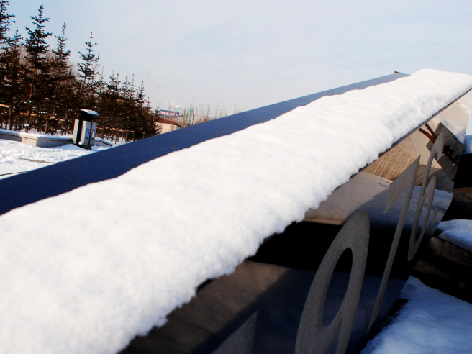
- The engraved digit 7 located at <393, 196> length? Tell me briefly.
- Around 18.5 inches long.
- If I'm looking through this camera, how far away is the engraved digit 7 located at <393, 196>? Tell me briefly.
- 43.7 inches from the camera.
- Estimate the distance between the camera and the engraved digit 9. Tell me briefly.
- Maybe 33.8 inches.
